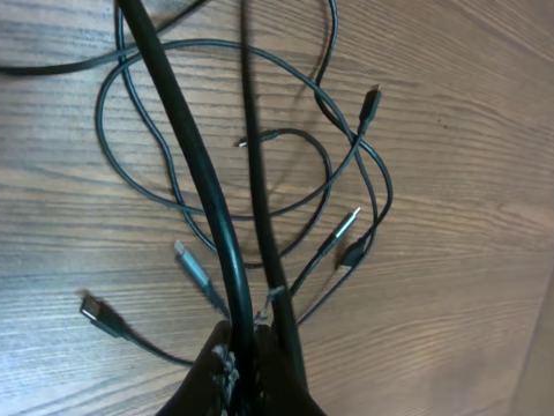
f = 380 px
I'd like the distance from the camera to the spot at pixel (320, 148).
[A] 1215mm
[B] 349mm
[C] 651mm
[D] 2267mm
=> [B] 349mm
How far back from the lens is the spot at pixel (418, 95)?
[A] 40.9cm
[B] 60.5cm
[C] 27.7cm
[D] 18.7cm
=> [A] 40.9cm
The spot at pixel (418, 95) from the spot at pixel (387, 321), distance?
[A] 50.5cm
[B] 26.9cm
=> [B] 26.9cm
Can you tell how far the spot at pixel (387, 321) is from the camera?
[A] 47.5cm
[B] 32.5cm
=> [A] 47.5cm
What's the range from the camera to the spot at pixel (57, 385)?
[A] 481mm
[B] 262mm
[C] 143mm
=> [B] 262mm
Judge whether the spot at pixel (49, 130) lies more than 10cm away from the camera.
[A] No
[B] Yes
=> [B] Yes
